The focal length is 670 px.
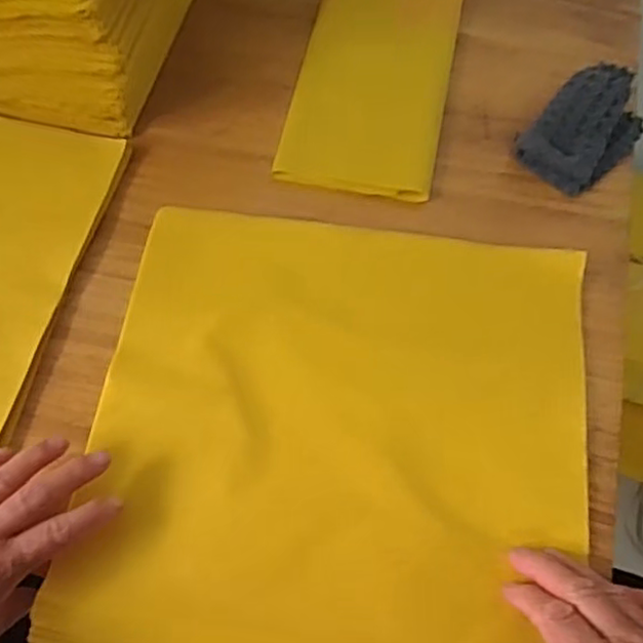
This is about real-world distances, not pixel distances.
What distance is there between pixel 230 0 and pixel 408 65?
0.191m

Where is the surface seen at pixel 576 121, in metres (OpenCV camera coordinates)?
(0.197, -0.152, 0.558)

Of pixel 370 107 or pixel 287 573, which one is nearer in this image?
pixel 287 573

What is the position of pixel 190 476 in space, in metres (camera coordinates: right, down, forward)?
(-0.083, 0.098, 0.411)

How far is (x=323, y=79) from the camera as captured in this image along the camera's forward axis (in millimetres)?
587

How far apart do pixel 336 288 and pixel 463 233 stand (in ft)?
0.380

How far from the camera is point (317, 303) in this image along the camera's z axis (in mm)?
473

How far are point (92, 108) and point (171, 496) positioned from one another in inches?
12.62

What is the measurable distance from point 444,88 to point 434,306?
0.702 feet

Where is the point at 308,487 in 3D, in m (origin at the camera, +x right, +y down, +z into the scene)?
(-0.009, 0.106, 0.416)

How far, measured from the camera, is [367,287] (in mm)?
475

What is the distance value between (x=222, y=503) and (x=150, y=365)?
0.108 metres

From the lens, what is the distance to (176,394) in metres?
0.438

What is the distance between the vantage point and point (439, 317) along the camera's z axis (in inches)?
18.57

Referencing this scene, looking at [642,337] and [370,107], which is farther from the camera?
[642,337]

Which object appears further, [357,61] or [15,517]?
[357,61]

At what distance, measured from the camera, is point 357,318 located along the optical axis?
467 millimetres

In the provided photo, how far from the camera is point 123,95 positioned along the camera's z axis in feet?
1.746

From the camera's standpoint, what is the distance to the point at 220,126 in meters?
0.568

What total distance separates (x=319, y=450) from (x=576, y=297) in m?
0.215

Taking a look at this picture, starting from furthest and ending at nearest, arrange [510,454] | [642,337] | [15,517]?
[642,337] > [510,454] > [15,517]

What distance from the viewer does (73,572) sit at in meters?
0.373

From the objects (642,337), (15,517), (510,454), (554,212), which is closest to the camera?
(15,517)
